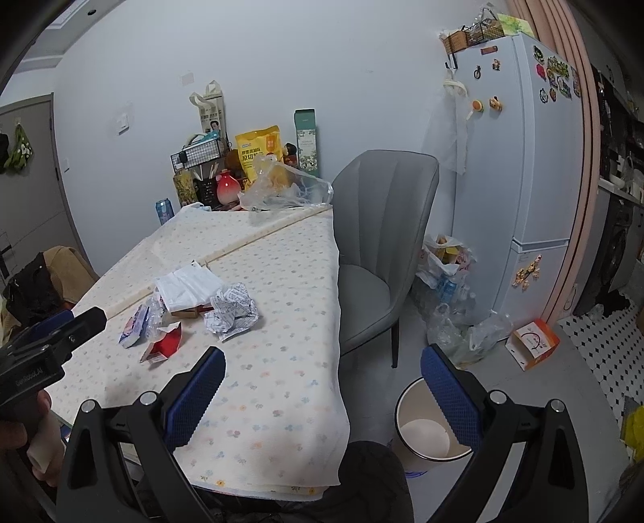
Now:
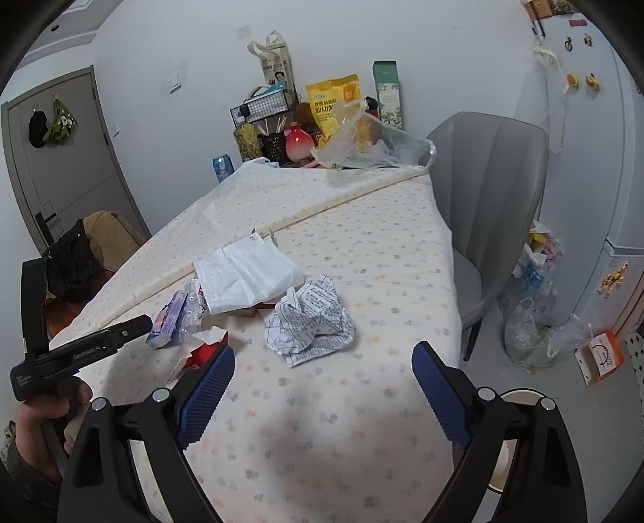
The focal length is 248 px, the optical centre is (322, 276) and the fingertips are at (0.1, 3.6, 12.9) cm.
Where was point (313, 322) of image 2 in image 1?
[232, 306]
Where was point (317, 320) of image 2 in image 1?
[234, 304]
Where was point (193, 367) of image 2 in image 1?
[158, 355]
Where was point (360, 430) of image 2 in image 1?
[266, 371]
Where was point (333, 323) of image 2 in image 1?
[244, 307]
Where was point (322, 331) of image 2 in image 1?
[238, 313]
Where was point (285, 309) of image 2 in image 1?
[215, 299]
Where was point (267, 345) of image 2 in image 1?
[206, 330]
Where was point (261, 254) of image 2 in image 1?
[200, 275]
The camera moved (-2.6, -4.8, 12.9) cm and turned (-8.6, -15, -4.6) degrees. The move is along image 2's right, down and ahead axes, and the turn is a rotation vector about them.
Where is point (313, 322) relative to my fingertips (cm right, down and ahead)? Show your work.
In image 1: (232, 306)
Lens distortion: small
Corrected for the turn = (232, 306) rotated by (8.6, 15, 4.6) degrees = (300, 263)
Parallax in y = 263 - 322 = -59 px
Pixels from centre = 263 - 276 = -13 px
Depth = (focal length * move down - pixels from centre * move ahead) / parallax = (248 * (-4.8) - (-13) * 12.9) / (-59) = (-1190.4 - (-167.7)) / (-59) = -1022.7 / (-59) = 17.3 cm
Right of the camera = (x - centre x) * depth / focal length = (313 - 322) * 17.3 / 248 = -0.6 cm
Down from the camera = (y - centre y) * depth / focal length = (322 - 276) * 17.3 / 248 = 3.2 cm
From the fingertips = (right, down, depth) - fingertips = (-0.6, 3.2, 17.3) - (0.1, 3.6, 12.9) = (-0.7, -0.4, 4.4) cm
Between the fingers? no
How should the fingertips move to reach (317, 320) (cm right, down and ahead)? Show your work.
In image 1: (234, 304)
Lens distortion: small
Corrected for the turn = (234, 304) rotated by (8.6, 15, 4.6) degrees = (302, 262)
Parallax in y = 262 - 320 = -58 px
Pixels from centre = 262 - 276 = -14 px
Depth = (focal length * move down - pixels from centre * move ahead) / parallax = (248 * (-4.8) - (-14) * 12.9) / (-58) = (-1190.4 - (-180.6)) / (-58) = -1009.8 / (-58) = 17.4 cm
Right of the camera = (x - centre x) * depth / focal length = (317 - 322) * 17.4 / 248 = -0.4 cm
Down from the camera = (y - centre y) * depth / focal length = (320 - 276) * 17.4 / 248 = 3.1 cm
From the fingertips = (right, down, depth) - fingertips = (-0.4, 3.1, 17.4) - (0.1, 3.6, 12.9) = (-0.5, -0.5, 4.5) cm
Between the fingers? no
